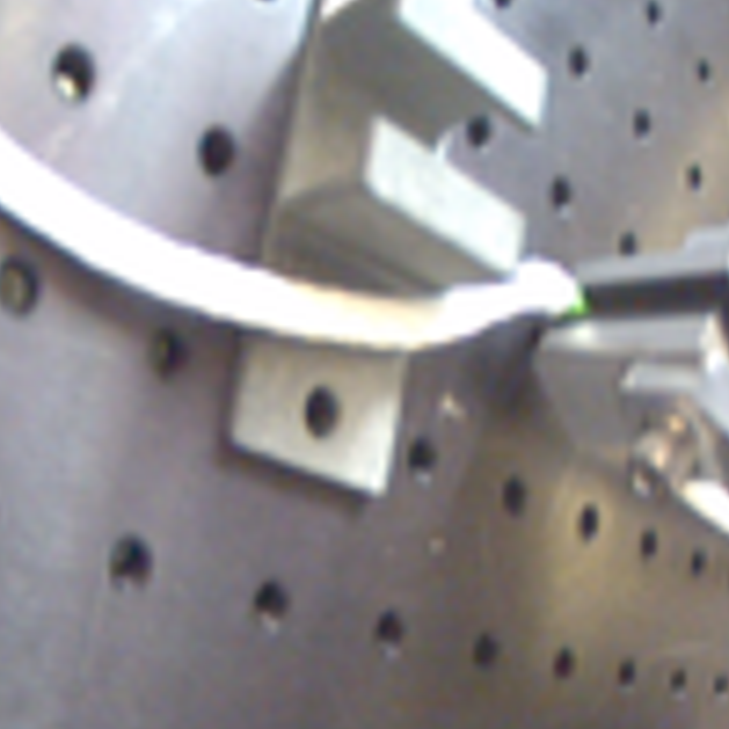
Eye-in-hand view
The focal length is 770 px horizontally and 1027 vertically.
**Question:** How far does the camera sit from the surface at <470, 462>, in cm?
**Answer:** About 14 centimeters

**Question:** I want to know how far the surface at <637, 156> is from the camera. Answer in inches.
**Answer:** About 7 inches

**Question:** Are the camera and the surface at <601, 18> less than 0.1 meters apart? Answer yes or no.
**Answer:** No

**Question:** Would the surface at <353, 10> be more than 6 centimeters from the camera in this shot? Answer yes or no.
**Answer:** Yes

